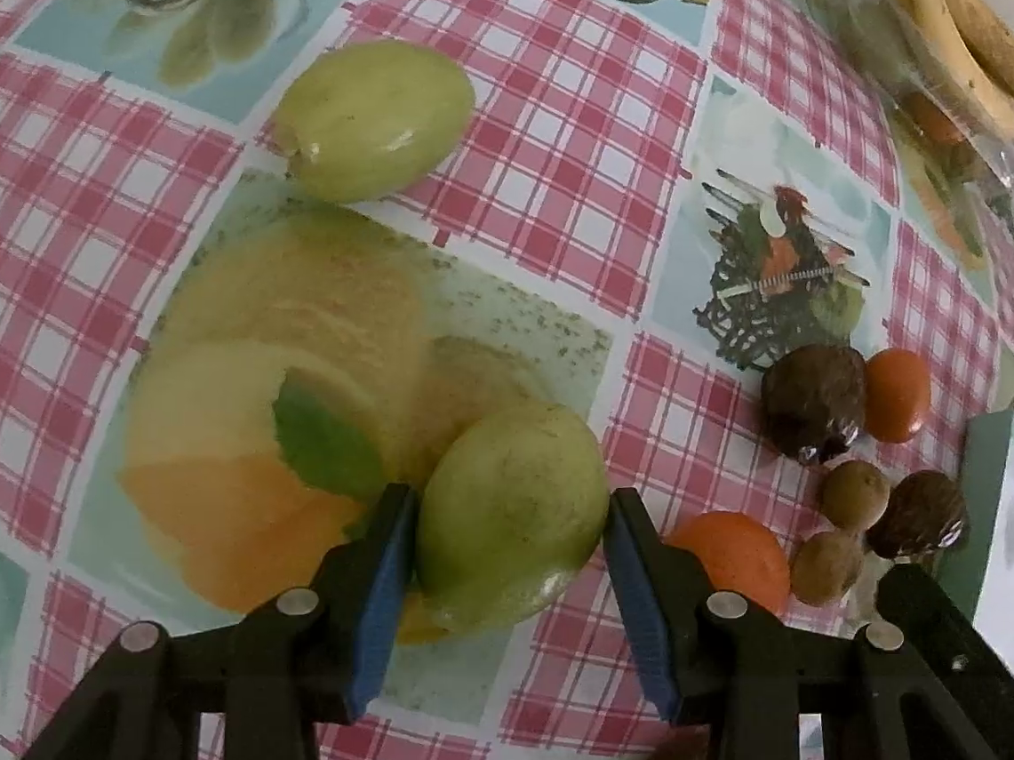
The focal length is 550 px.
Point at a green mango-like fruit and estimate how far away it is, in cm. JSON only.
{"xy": [504, 531], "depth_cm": 10.1}
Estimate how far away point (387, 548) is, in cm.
9.3
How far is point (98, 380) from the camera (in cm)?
10.7
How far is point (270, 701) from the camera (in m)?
0.054
